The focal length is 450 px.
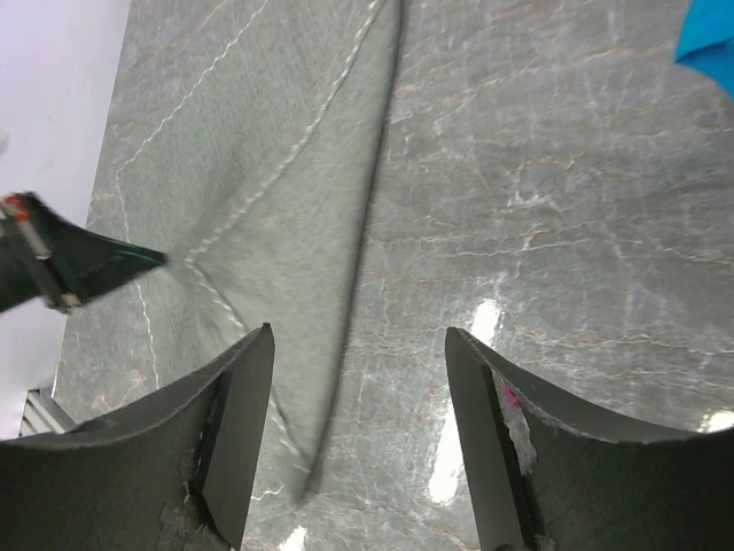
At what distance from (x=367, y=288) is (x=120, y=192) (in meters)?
0.43

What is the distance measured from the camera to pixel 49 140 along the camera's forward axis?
2.184 feet

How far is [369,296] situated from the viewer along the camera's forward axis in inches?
14.24

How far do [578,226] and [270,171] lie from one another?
0.29 meters

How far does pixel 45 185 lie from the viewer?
675 mm

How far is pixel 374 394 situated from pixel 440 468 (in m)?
0.07

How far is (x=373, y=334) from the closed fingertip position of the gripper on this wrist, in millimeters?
209

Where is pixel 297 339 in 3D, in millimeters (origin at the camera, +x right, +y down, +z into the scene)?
(-60, 56, 402)

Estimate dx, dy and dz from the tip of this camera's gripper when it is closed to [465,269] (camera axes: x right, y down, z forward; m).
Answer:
(0.073, -0.026, 0.168)

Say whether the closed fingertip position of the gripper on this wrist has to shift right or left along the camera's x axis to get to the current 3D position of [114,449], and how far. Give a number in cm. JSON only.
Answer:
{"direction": "left", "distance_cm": 3.0}

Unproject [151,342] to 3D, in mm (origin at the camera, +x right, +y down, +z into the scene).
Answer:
(-255, 79, 534)

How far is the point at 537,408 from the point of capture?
0.268ft

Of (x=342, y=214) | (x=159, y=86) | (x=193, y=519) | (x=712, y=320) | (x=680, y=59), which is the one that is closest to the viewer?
(x=193, y=519)

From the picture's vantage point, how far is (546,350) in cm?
28.2

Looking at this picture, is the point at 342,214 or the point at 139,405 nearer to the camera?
the point at 139,405

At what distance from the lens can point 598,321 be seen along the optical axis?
0.27 metres

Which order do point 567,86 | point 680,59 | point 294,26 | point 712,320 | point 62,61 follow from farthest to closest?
point 62,61 → point 294,26 → point 567,86 → point 712,320 → point 680,59

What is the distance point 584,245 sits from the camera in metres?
0.27

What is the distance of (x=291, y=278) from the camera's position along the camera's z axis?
412 millimetres

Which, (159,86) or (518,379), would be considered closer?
(518,379)

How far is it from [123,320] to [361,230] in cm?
38.4

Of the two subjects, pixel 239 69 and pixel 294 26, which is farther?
pixel 239 69

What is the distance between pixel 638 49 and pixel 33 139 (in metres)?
0.76

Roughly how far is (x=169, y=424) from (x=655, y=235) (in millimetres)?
271

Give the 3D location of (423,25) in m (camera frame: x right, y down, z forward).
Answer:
(0.047, -0.199, 0.354)

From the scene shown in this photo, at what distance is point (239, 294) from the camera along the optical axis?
45.1 cm

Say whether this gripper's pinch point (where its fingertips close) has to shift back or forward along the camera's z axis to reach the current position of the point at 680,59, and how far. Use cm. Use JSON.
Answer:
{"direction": "forward", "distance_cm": 3.1}
